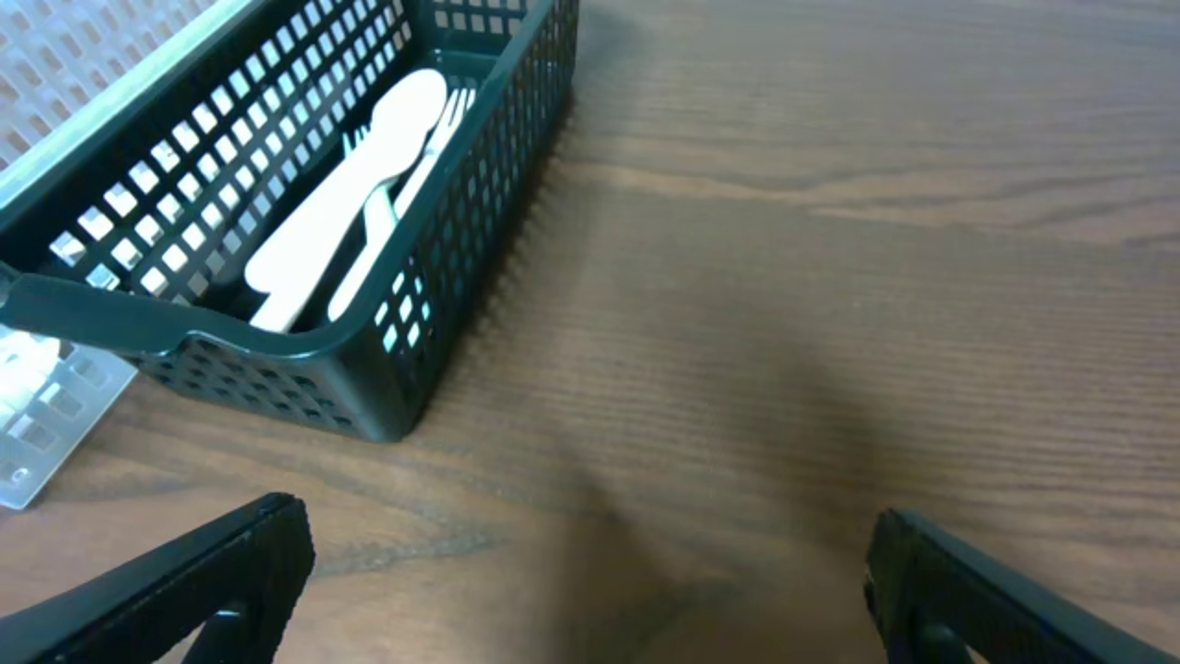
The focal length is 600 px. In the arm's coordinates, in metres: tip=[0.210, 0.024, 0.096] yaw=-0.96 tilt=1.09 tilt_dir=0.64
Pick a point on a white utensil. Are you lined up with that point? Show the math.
White utensil: at (288, 264)
Spot straight below the gripper: (604, 663)
Offset right in the image ≈ -0.140 m
Offset up in the image ≈ 0.156 m
Image right, in the arm's axes = (cos(yaw), sin(yaw)) = (cos(-0.96), sin(-0.96)) = (0.574, -0.819)
Image up, in the arm's axes = (-sin(yaw), cos(yaw)) = (0.819, 0.574)
Move = offset right * image right + offset up * image up = -0.140 * (0.574, -0.819) + 0.156 * (0.819, 0.574) = (0.047, 0.204) m
Goal = tip + move = (0.210, 0.024) + (0.047, 0.204) = (0.257, 0.228) m
Length of the move = sqrt(0.047^2 + 0.204^2) = 0.209 m
Lined up (within 0.02 m)? 0.209 >= 0.02, so no
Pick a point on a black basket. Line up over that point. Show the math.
Black basket: at (301, 61)
Spot straight below the gripper: (604, 663)
Offset right in the image ≈ -0.141 m
Offset up in the image ≈ 0.247 m
Image right, in the arm's axes = (cos(yaw), sin(yaw)) = (cos(-0.96), sin(-0.96)) = (0.574, -0.819)
Image up, in the arm's axes = (-sin(yaw), cos(yaw)) = (0.819, 0.574)
Move = offset right * image right + offset up * image up = -0.141 * (0.574, -0.819) + 0.247 * (0.819, 0.574) = (0.121, 0.257) m
Goal = tip + move = (0.210, 0.024) + (0.121, 0.257) = (0.331, 0.281) m
Length of the move = sqrt(0.121^2 + 0.257^2) = 0.284 m
Already lined up (within 0.02 m)? 0.284 >= 0.02, so no
